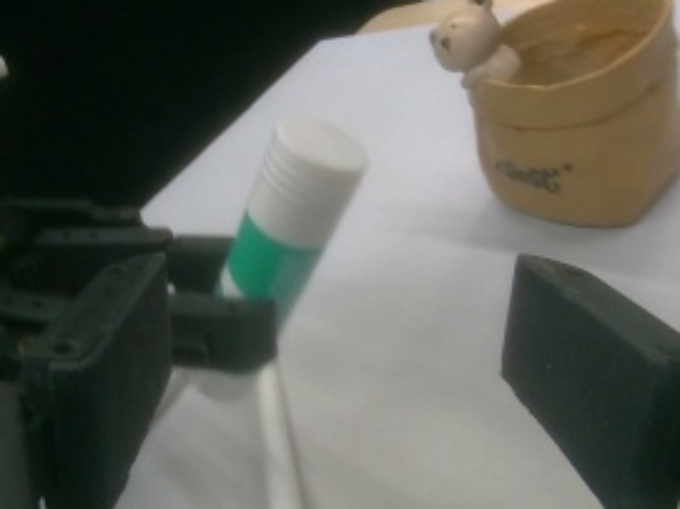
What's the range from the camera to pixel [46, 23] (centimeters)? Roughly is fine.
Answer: 98 cm.
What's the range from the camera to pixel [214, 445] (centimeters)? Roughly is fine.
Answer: 26 cm.
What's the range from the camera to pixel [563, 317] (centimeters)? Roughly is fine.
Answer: 9 cm.
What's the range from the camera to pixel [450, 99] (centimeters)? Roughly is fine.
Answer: 39 cm.
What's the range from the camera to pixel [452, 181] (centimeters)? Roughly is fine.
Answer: 32 cm.
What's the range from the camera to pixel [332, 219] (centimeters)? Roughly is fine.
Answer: 14 cm.
